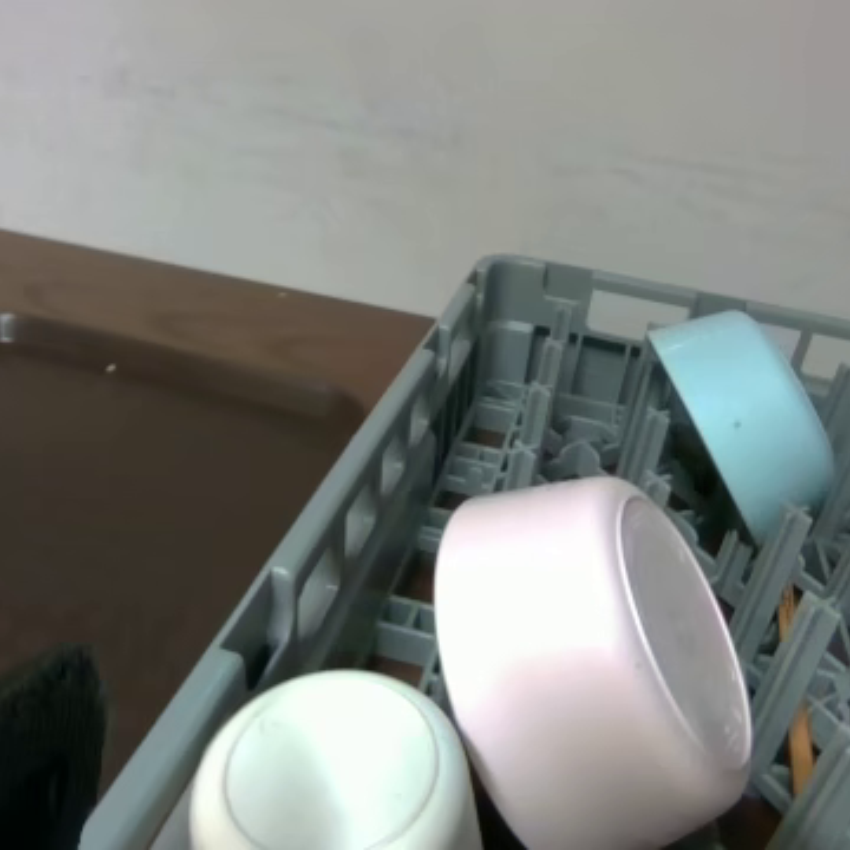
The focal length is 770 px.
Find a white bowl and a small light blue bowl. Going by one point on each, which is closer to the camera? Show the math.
White bowl: pixel (596, 683), depth ~ 19.0 cm
Small light blue bowl: pixel (742, 393), depth ~ 33.2 cm
Comparison: 19.0 < 33.2
Answer: white bowl
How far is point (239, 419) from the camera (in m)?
0.456
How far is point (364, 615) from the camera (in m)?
0.297
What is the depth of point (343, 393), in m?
0.502
